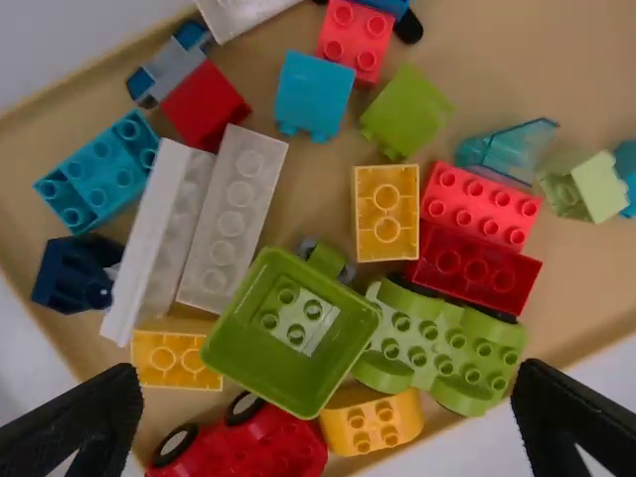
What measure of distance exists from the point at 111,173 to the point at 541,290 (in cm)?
24.7

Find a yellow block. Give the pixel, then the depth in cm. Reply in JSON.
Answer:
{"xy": [387, 213], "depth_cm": 19.6}

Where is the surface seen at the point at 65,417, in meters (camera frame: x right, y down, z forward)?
(-0.046, 0.031, 0.068)

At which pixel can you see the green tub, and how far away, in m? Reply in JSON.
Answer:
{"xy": [249, 348], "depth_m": 0.184}

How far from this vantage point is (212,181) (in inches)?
7.83

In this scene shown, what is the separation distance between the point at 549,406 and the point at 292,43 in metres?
0.197

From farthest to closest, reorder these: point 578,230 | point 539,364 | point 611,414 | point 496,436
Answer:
1. point 496,436
2. point 578,230
3. point 539,364
4. point 611,414

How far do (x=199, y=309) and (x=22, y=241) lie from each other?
104 millimetres

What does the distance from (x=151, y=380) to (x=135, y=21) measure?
0.606 ft

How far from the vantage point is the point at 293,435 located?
0.701ft

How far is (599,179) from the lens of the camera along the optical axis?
7.56 inches

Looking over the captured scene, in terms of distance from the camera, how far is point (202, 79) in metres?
0.184

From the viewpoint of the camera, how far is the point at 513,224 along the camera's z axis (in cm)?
20.6

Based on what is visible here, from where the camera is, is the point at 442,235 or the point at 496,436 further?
the point at 496,436

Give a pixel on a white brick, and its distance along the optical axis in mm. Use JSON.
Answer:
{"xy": [234, 220], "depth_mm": 204}

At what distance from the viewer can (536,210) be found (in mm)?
204

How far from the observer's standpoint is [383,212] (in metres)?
0.195

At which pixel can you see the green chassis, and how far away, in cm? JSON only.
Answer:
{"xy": [437, 352], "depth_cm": 20.8}

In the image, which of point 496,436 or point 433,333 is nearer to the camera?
point 433,333

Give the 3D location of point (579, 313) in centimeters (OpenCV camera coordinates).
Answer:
(15.7, 4.4, 23.8)

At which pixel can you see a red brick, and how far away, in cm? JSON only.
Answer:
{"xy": [479, 204], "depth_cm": 20.7}

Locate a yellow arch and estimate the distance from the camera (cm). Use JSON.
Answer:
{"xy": [373, 422], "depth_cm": 21.9}

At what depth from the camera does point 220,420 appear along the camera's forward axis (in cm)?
21.9
